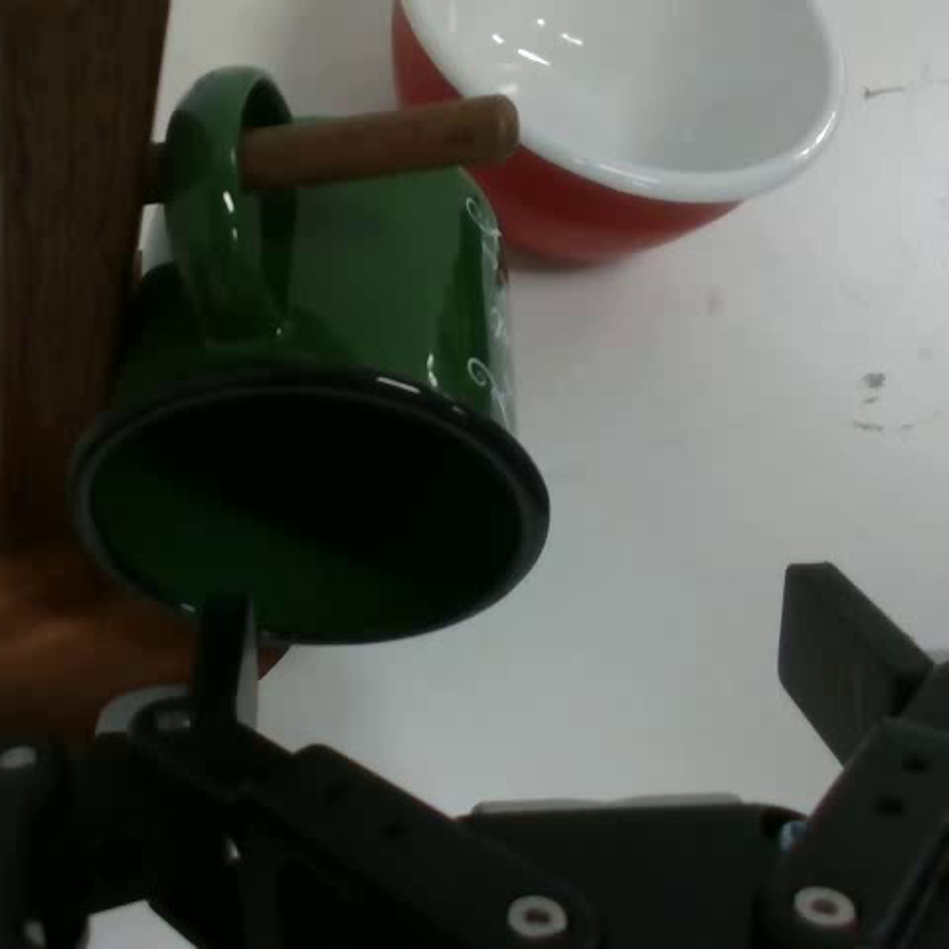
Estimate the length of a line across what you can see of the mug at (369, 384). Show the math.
Actual span ≈ 7.7 cm
Endpoints: (133, 317), (511, 425)
Span in pixels = √((511 - 133)² + (425 - 317)²) = 393 px
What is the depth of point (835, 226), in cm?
42.3
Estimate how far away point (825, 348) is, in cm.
39.7
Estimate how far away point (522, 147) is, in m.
0.300
